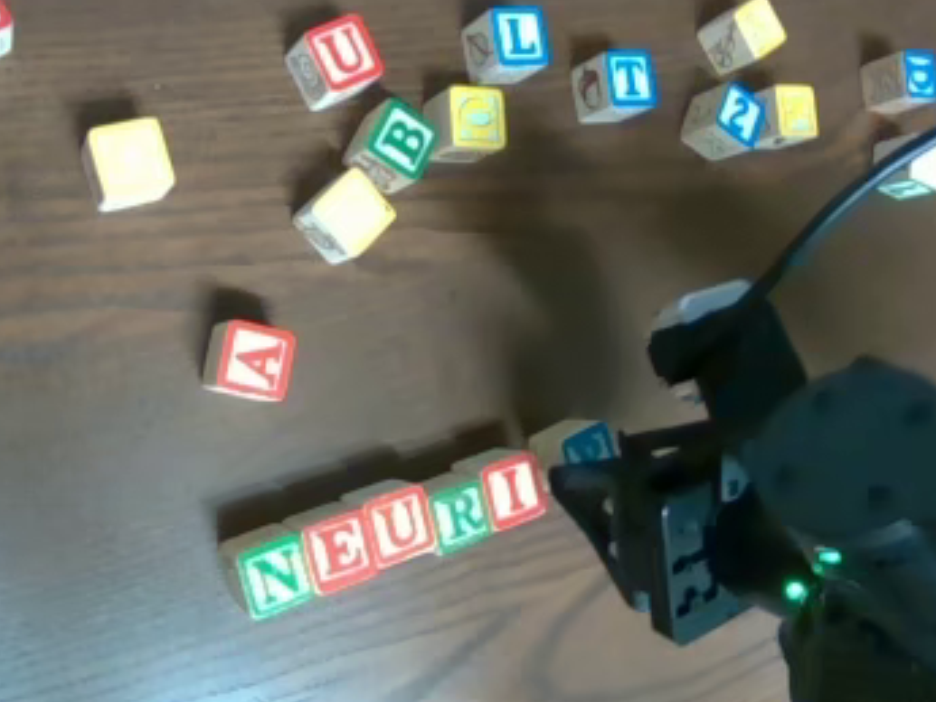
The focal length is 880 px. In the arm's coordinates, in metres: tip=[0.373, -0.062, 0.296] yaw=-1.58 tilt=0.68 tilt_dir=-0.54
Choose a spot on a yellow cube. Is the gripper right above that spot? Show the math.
Yellow cube: pixel (126, 161)
Spot straight below the gripper: (74, 475)
Error right in the picture: about 0.011 m
Error up in the picture: about 0.130 m
Picture right, in the arm's axes = (cos(yaw), sin(yaw)) = (cos(-1.58), sin(-1.58)) = (-0.009, -1.000)
Picture up, in the arm's axes = (-sin(yaw), cos(yaw)) = (1.000, -0.009)
Move = error right * picture right + error up * picture up = 0.011 * (-0.009, -1.000) + 0.130 * (1.000, -0.009) = (0.130, -0.012) m
Goal = tip + move = (0.373, -0.062) + (0.130, -0.012) = (0.503, -0.074) m
Distance to move = sqrt(0.130^2 + (-0.012)^2) = 0.131 m
Lined up (within 0.02 m)? 0.131 >= 0.02, so no
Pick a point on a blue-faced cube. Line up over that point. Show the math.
Blue-faced cube: pixel (505, 47)
Spot straight below the gripper: (74, 475)
Error right in the picture: about 0.191 m
Error up in the picture: about 0.210 m
Picture right, in the arm's axes = (cos(yaw), sin(yaw)) = (cos(-1.58), sin(-1.58)) = (-0.009, -1.000)
Picture up, in the arm's axes = (-sin(yaw), cos(yaw)) = (1.000, -0.009)
Move = error right * picture right + error up * picture up = 0.191 * (-0.009, -1.000) + 0.210 * (1.000, -0.009) = (0.208, -0.193) m
Goal = tip + move = (0.373, -0.062) + (0.208, -0.193) = (0.581, -0.255) m
Distance to move = sqrt(0.208^2 + (-0.193)^2) = 0.284 m
Already lined up (within 0.02 m)? 0.284 >= 0.02, so no
